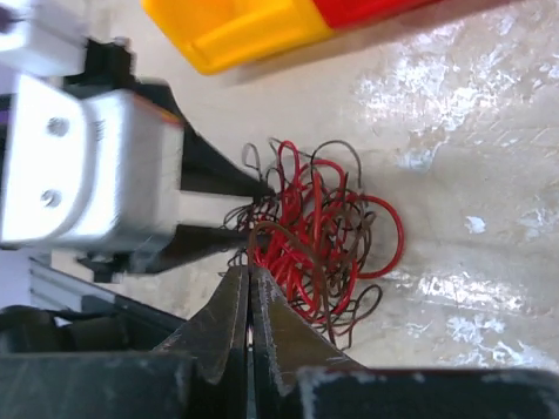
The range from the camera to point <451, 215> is 25.1 cm.
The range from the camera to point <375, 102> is 28.1 cm.
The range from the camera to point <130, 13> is 47.2 cm.
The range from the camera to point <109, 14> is 50.2 cm.
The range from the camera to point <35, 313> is 40.2 cm.
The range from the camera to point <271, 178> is 34.1 cm.
